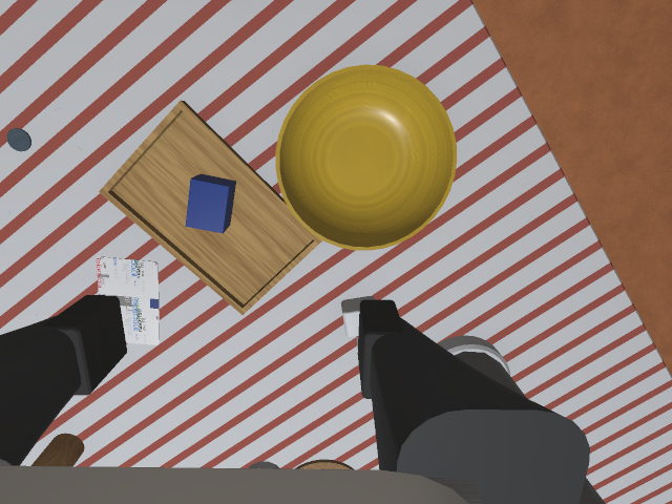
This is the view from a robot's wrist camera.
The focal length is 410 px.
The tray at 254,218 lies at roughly 0.358 m from the camera.
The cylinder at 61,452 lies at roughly 0.402 m from the camera.
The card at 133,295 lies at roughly 0.378 m from the camera.
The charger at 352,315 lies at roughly 0.363 m from the camera.
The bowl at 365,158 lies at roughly 0.345 m from the camera.
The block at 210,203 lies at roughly 0.323 m from the camera.
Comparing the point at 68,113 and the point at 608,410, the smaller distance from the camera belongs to the point at 68,113.
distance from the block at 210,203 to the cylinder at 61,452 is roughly 0.302 m
